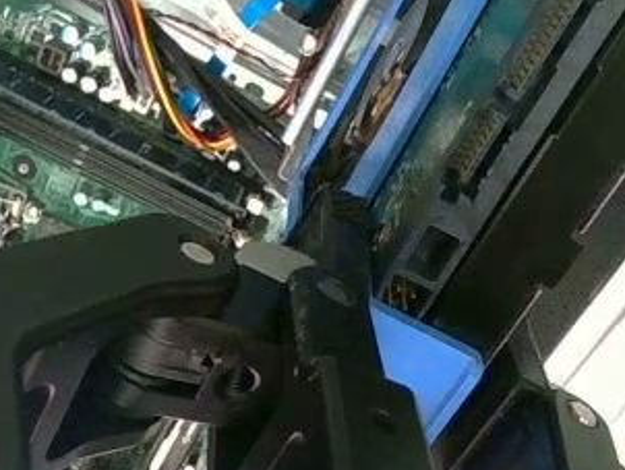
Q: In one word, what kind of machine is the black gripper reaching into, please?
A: Computer
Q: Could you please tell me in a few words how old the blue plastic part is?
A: Sorry, I can't tell its age.
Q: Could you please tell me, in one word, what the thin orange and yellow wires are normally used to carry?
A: Electricity
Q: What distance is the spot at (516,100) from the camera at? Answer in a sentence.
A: The z-distance from the camera to the spot at (516,100) is 12.0 cm.
